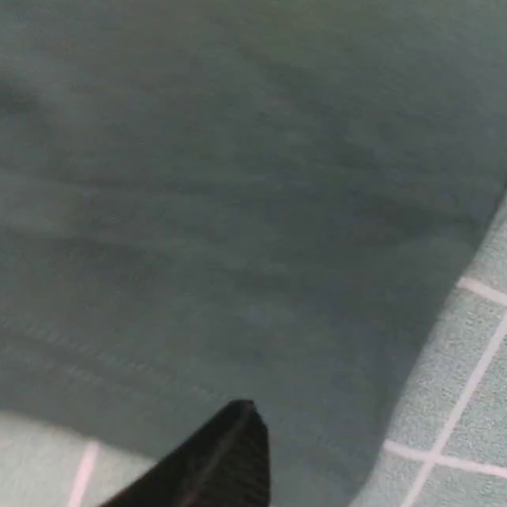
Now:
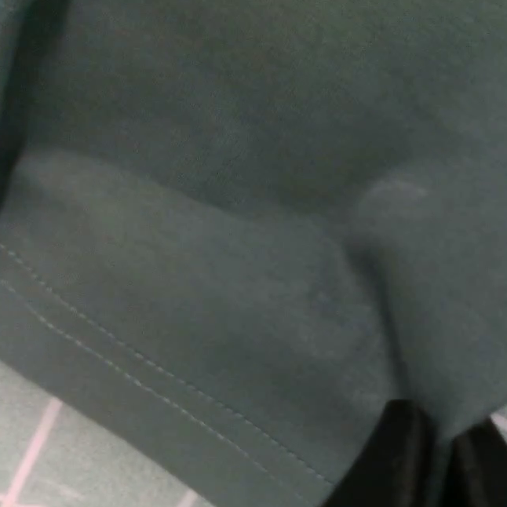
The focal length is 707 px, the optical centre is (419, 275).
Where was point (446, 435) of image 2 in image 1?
on the gripper
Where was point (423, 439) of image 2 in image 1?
on the gripper
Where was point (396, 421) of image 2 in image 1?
on the gripper
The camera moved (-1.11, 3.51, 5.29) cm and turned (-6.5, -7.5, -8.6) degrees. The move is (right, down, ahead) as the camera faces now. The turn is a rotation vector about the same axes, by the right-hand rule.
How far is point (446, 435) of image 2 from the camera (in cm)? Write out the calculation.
In image 1: it moves with the camera, so can't triangulate
Estimated depth ~ 10.5 cm
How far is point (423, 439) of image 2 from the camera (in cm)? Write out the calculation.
In image 1: it moves with the camera, so can't triangulate
Estimated depth ~ 10.1 cm
